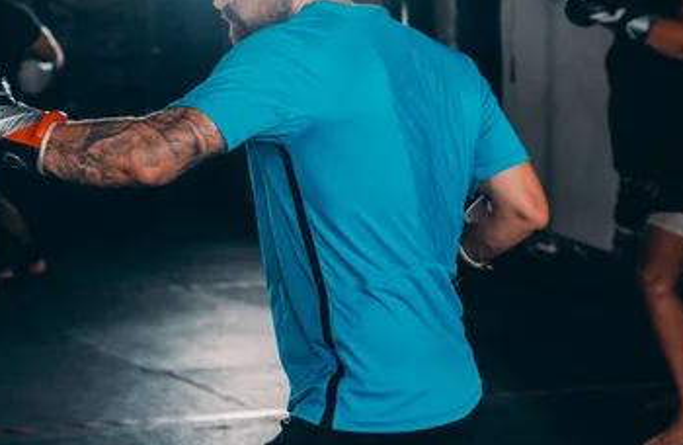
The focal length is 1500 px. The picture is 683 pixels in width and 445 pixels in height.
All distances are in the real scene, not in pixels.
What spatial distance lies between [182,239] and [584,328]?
3939mm

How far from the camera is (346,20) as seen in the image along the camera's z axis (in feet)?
8.41

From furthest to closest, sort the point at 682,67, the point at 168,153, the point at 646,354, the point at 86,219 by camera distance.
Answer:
the point at 86,219
the point at 646,354
the point at 682,67
the point at 168,153

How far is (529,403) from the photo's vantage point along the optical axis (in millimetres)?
6224

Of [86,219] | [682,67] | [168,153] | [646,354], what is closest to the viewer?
[168,153]

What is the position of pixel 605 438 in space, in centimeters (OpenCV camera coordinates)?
(99, 81, 572)

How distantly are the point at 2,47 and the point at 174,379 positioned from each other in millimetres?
2558

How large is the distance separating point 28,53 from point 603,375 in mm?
3747

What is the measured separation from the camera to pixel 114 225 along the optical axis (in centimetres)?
1150

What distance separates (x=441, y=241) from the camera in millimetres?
2679

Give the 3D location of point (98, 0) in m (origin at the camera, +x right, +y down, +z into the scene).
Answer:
(-3.51, -3.20, 21.54)

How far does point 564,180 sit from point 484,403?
12.8ft

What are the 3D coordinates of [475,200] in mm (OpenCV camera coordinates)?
(295, -50, 3334)

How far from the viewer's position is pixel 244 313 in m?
8.24

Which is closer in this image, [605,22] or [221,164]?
[605,22]

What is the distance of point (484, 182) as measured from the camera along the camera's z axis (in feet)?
9.46

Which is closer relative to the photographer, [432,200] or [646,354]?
[432,200]

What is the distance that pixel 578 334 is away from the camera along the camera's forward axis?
7596 mm

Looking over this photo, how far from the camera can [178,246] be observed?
1048cm

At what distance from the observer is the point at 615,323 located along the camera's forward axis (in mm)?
7905

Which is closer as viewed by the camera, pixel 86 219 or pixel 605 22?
pixel 605 22

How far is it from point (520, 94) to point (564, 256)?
43.5 inches

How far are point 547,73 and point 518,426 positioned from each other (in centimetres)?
442
